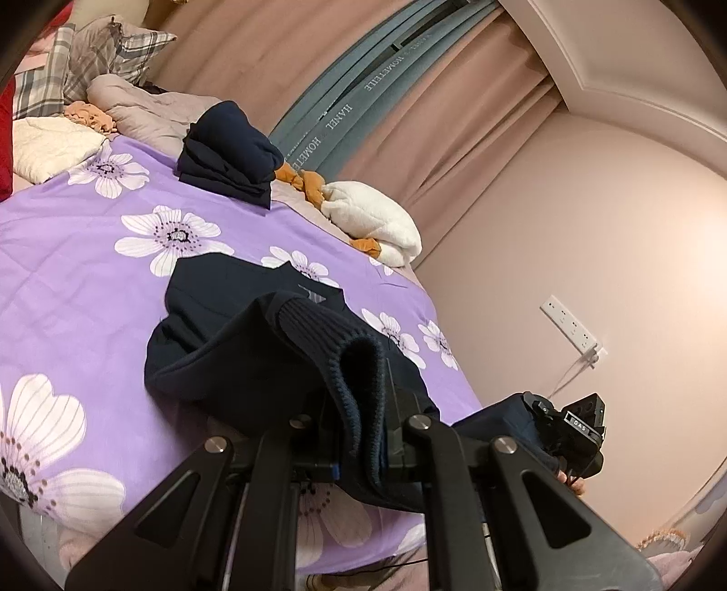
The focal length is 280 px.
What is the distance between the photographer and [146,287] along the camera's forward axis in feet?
1.009

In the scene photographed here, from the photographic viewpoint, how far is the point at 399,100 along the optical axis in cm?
127.4

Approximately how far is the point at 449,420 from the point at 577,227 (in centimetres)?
126.3

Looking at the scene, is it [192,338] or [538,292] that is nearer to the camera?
[192,338]

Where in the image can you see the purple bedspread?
[91, 255]

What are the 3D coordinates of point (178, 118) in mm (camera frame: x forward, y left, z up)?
(695, 683, 655)

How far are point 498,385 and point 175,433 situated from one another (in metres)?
1.301

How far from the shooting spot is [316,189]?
41.77 inches

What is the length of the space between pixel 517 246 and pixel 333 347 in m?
1.630

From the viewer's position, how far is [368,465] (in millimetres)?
73

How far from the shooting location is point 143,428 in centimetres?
18.3

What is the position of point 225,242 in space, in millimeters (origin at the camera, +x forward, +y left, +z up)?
(549, 305, 120)

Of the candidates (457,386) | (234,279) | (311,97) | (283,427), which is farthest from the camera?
(311,97)

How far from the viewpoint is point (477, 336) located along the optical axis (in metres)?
1.382

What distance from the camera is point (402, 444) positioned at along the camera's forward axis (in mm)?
75

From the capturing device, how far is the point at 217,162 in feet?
2.083

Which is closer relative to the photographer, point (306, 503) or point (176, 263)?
point (306, 503)

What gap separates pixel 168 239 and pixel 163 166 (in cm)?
34.4
